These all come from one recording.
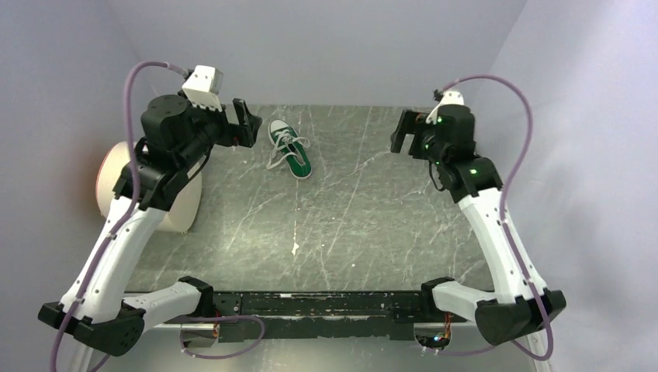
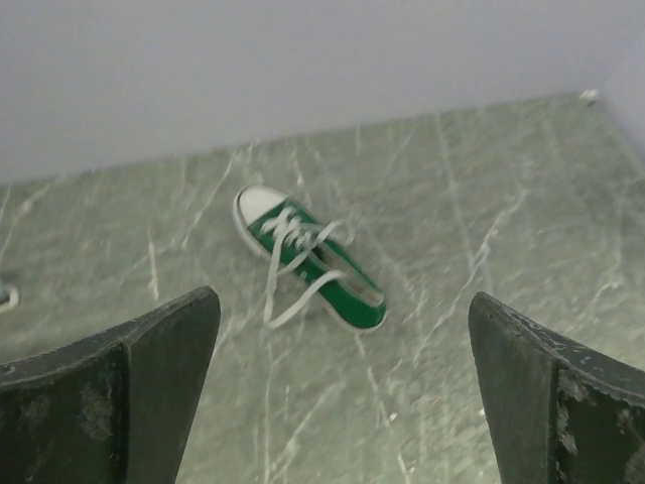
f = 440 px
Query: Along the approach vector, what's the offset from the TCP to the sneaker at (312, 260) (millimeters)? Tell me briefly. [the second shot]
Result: Approx. 248 mm.
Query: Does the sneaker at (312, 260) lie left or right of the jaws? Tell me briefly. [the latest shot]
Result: My answer: left.
